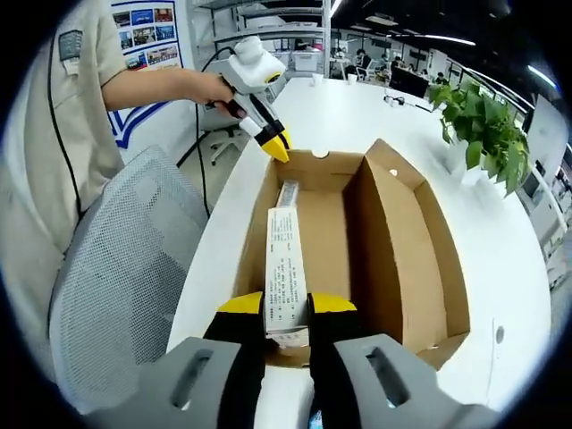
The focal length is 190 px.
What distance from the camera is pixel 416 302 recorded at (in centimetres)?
14.6

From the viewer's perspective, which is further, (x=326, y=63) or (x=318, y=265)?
(x=326, y=63)

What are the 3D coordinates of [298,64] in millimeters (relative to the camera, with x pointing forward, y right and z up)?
(1619, 131, 1616)

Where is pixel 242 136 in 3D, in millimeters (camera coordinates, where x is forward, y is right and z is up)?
(1829, -465, 783)

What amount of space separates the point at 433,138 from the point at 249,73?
28.91 inches

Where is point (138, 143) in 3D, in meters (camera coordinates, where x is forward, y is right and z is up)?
(1.122, -1.221, 0.558)

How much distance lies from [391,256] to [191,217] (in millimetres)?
322

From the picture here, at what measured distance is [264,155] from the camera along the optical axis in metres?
0.44

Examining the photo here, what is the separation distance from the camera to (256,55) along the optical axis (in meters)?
0.18

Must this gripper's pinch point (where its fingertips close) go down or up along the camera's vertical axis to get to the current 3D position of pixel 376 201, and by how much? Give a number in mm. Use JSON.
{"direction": "up", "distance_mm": 68}

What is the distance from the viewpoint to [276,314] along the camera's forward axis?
0.10m

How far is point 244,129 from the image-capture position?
246 mm

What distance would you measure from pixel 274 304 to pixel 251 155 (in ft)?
1.32

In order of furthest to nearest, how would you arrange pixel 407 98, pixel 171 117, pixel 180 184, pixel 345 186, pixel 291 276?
pixel 171 117
pixel 407 98
pixel 345 186
pixel 180 184
pixel 291 276

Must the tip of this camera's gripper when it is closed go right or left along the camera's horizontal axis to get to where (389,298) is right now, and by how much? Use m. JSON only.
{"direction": "right", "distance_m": 0.094}

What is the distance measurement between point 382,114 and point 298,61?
1568 mm

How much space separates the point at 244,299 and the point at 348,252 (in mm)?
204

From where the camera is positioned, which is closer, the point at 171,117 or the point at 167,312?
the point at 167,312

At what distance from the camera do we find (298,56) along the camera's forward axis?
1526 mm

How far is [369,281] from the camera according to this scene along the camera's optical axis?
0.21m

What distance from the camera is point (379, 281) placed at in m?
0.19

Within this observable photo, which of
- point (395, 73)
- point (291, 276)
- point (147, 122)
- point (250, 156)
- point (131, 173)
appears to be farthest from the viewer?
point (395, 73)

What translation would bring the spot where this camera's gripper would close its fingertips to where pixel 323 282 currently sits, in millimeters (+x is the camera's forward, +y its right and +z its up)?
(112, 38, -42)

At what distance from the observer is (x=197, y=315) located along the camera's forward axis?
0.693ft

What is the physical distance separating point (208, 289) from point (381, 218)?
253 millimetres

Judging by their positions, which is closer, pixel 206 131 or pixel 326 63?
pixel 326 63

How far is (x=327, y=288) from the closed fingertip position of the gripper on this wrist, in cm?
12.4
